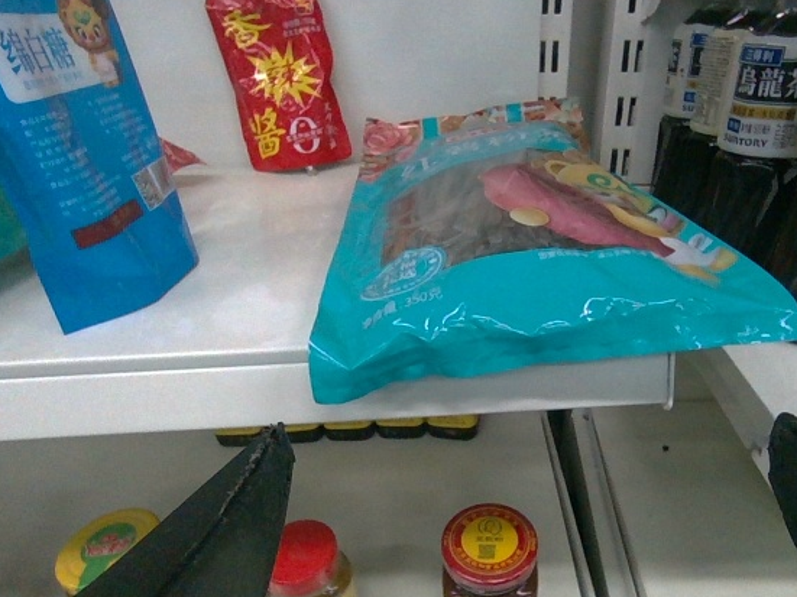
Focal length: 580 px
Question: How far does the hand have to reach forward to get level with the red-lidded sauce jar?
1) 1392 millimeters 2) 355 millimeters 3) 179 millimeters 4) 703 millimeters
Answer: 3

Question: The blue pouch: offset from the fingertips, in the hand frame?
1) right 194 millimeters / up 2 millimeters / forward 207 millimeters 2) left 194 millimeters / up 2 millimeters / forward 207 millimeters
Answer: 2

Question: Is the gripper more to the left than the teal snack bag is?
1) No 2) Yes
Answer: 2

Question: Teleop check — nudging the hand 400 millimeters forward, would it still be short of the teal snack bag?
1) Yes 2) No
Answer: 2

